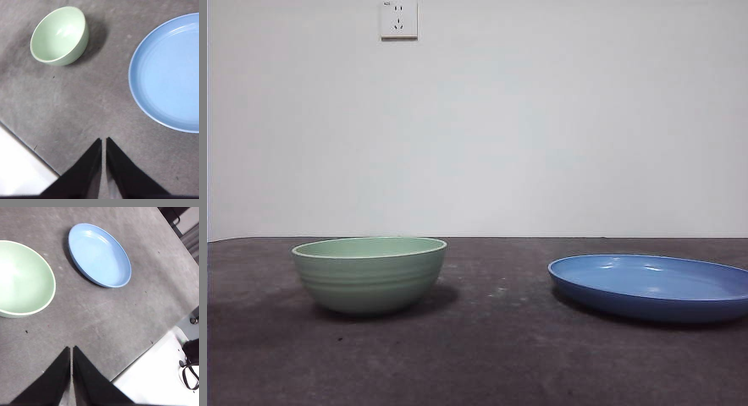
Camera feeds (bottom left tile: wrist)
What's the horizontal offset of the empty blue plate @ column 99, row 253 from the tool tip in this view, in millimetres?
right: 76

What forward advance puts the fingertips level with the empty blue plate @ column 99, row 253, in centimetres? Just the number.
43.6

